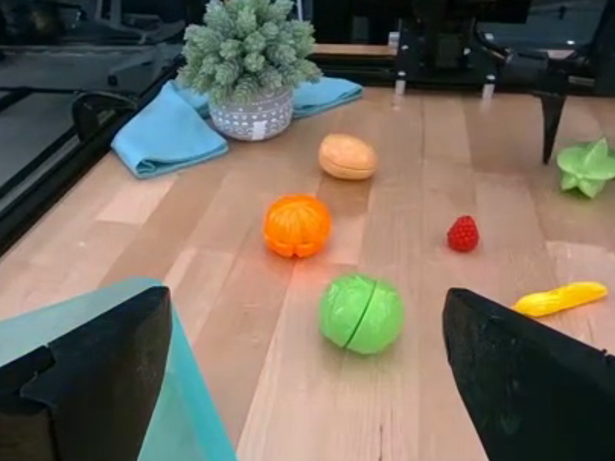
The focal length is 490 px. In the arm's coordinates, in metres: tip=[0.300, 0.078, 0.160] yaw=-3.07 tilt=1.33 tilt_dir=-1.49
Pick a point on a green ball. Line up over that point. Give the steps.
Green ball: at (361, 306)
Where the gripper would land: below the picture
Offset right in the picture ≈ 0.041 m
Offset up in the picture ≈ 0.131 m
Picture right, in the arm's axes = (cos(yaw), sin(yaw)) = (cos(-3.07), sin(-3.07)) = (-0.997, -0.072)
Picture up, in the arm's axes = (-sin(yaw), cos(yaw)) = (0.072, -0.997)
Move = offset right × picture right + offset up × picture up = 0.041 × (-0.997, -0.072) + 0.131 × (0.072, -0.997) = (-0.031, -0.134) m
Target = tip + move = (0.300, 0.078) + (-0.031, -0.134) = (0.269, -0.056) m
Distance to move = √((-0.031)² + (-0.134)²) = 0.138 m
Lined up to begin with (within 0.02 m)? 0.138 ≥ 0.02, so no
